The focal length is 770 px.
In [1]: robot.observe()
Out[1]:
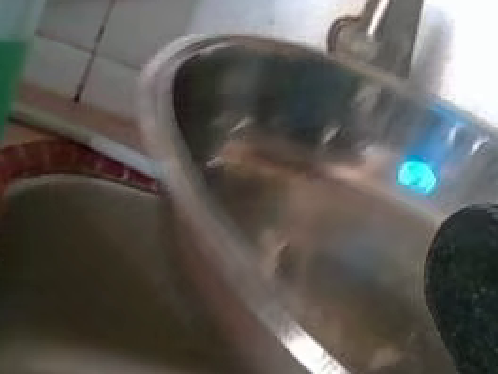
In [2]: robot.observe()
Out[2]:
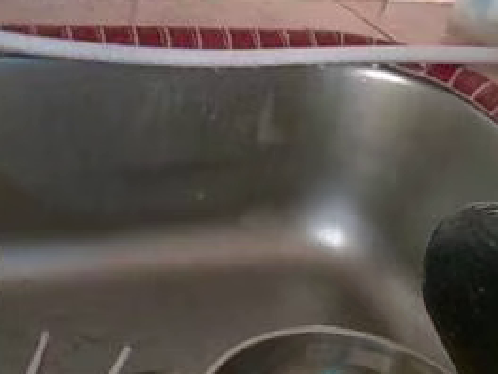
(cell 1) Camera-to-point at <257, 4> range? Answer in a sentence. From the lens, the point at <257, 4> is about 0.515 m away.
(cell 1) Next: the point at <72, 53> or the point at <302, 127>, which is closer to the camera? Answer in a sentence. Between the point at <72, 53> and the point at <302, 127>, the one more in the foreground is the point at <302, 127>.
